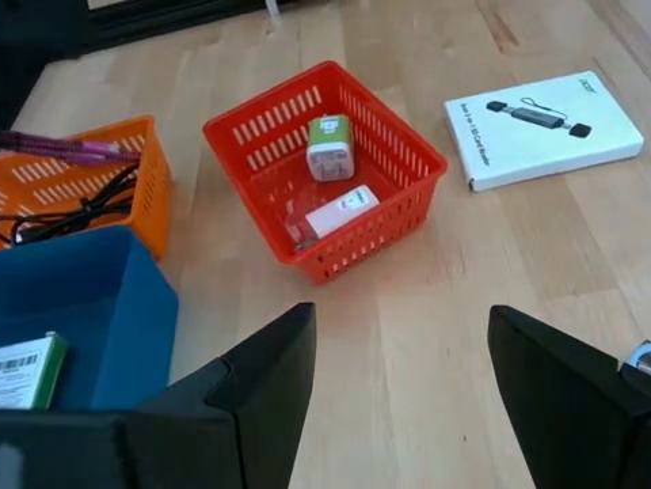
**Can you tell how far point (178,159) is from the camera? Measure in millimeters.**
Around 409 millimeters.

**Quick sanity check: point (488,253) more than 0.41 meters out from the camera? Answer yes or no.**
No.

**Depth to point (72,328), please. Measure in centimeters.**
Its depth is about 32.3 centimeters.

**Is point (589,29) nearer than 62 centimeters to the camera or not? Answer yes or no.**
Yes.

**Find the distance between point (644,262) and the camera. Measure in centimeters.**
It's roughly 24.8 centimeters from the lens.

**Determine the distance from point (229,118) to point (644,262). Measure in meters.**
roughly 0.294 meters

